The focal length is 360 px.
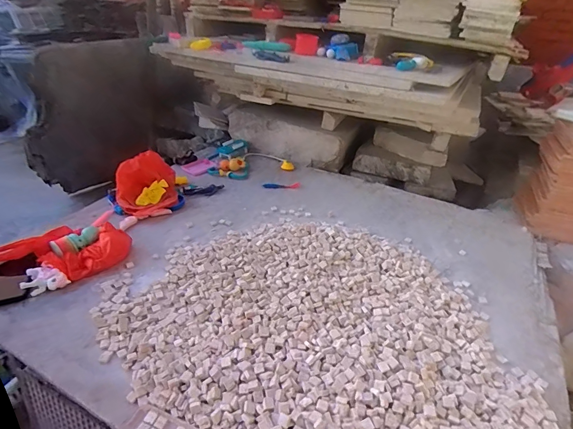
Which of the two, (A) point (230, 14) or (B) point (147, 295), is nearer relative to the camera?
(B) point (147, 295)

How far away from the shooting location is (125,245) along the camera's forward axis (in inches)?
32.48

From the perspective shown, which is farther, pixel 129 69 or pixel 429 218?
pixel 129 69

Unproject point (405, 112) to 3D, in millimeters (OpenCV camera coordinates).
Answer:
(371, -316, 1126)

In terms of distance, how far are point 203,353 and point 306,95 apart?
875mm

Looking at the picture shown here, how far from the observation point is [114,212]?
96.5cm

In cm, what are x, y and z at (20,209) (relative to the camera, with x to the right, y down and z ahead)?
(-130.7, -2.7, 178.2)

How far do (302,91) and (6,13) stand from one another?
183.6cm

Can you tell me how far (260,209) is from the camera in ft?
3.517

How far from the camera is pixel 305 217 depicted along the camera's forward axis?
1070mm

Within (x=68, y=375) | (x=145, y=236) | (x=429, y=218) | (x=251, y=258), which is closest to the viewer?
(x=68, y=375)

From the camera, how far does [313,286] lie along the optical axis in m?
0.760

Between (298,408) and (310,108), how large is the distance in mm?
1035

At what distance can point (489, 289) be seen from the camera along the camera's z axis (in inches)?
32.05

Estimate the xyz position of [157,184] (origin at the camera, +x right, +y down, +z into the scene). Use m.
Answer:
(-0.367, -0.084, 1.028)

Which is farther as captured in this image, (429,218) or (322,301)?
(429,218)

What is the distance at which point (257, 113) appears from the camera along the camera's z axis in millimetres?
1332

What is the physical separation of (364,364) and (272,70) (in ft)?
2.579

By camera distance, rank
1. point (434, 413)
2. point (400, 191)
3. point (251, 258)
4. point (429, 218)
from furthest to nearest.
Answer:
1. point (400, 191)
2. point (429, 218)
3. point (251, 258)
4. point (434, 413)

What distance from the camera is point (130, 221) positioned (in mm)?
961

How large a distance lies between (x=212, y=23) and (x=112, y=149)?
2.600 feet

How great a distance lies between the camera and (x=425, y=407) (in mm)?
528

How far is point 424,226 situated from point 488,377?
1.634 feet
